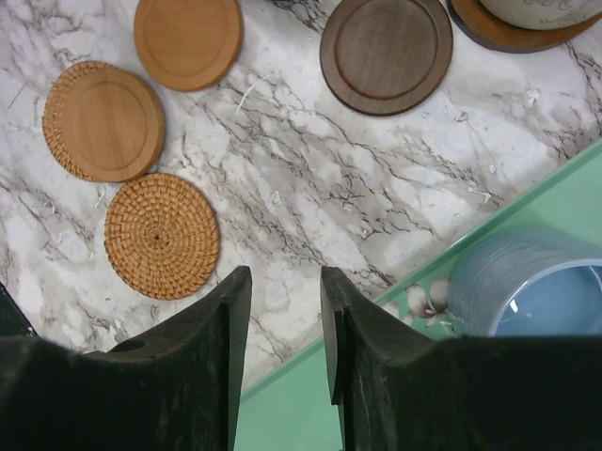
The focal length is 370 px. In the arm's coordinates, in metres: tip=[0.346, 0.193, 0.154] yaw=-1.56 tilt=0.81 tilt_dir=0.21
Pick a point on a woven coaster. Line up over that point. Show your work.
Woven coaster: pixel (162, 236)
Going straight down, the gripper lands at: (328, 235)
Error right in the picture ≈ -0.138 m
Error up in the picture ≈ -0.003 m
Picture right, in the arm's axes = (cos(yaw), sin(yaw)) = (cos(-1.56), sin(-1.56)) = (0.011, -1.000)
Picture up, in the arm's axes = (-sin(yaw), cos(yaw)) = (1.000, 0.011)
Move = error right · picture right + error up · picture up = -0.138 · (0.011, -1.000) + (-0.003) · (1.000, 0.011) = (-0.005, 0.138) m
New position = tip + move = (0.346, 0.193) + (-0.005, 0.138) = (0.341, 0.331) m
Length of the move = √((-0.005)² + 0.138²) = 0.138 m
Lined up to begin with (within 0.02 m)? 0.138 ≥ 0.02, so no
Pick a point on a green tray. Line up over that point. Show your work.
Green tray: pixel (555, 201)
Going straight down, the gripper lands at: (328, 235)
Error right in the picture ≈ 0.154 m
Error up in the picture ≈ 0.026 m
Picture right, in the arm's axes = (cos(yaw), sin(yaw)) = (cos(-1.56), sin(-1.56)) = (0.011, -1.000)
Picture up, in the arm's axes = (-sin(yaw), cos(yaw)) = (1.000, 0.011)
Move = error right · picture right + error up · picture up = 0.154 · (0.011, -1.000) + 0.026 · (1.000, 0.011) = (0.028, -0.154) m
New position = tip + move = (0.346, 0.193) + (0.028, -0.154) = (0.374, 0.039) m
Length of the move = √(0.028² + (-0.154)²) = 0.157 m
Lined up to begin with (within 0.02 m)? 0.157 ≥ 0.02, so no
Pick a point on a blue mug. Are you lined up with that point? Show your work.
Blue mug: pixel (527, 283)
Going straight down, the gripper lands at: (328, 235)
Error right in the picture ≈ 0.108 m
Error up in the picture ≈ -0.011 m
Picture right, in the arm's axes = (cos(yaw), sin(yaw)) = (cos(-1.56), sin(-1.56)) = (0.011, -1.000)
Picture up, in the arm's axes = (-sin(yaw), cos(yaw)) = (1.000, 0.011)
Move = error right · picture right + error up · picture up = 0.108 · (0.011, -1.000) + (-0.011) · (1.000, 0.011) = (-0.010, -0.108) m
New position = tip + move = (0.346, 0.193) + (-0.010, -0.108) = (0.336, 0.085) m
Length of the move = √((-0.010)² + (-0.108)²) = 0.108 m
Lined up (within 0.02 m)? 0.108 ≥ 0.02, so no
